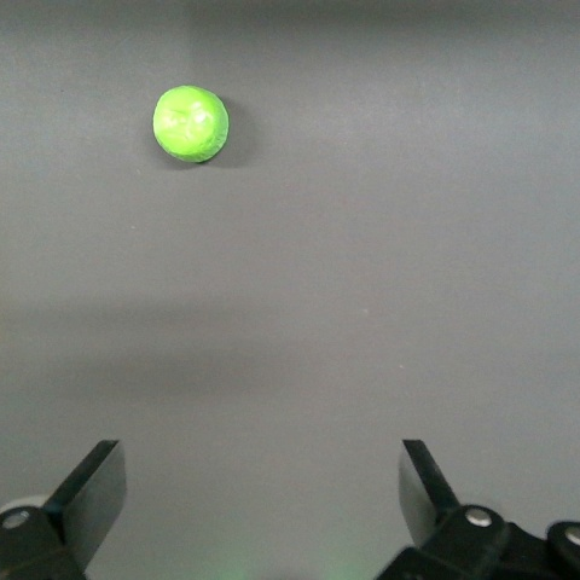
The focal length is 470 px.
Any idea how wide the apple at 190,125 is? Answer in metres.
0.079 metres
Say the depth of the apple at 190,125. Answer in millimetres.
449 millimetres
